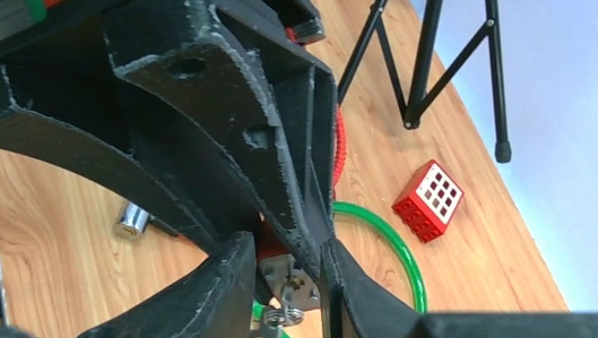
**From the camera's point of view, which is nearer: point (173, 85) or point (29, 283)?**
point (173, 85)

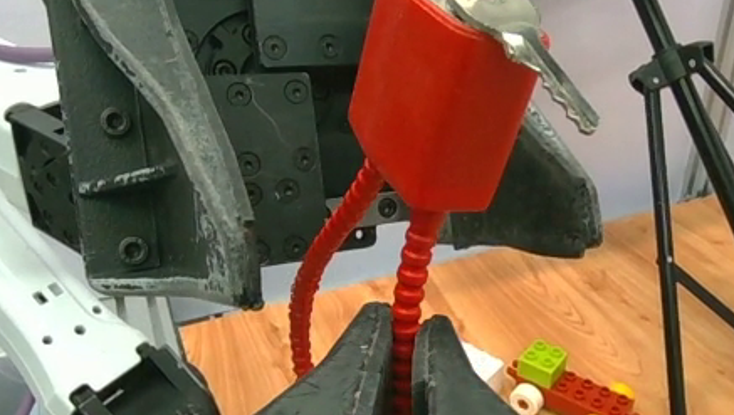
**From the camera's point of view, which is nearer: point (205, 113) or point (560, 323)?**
point (205, 113)

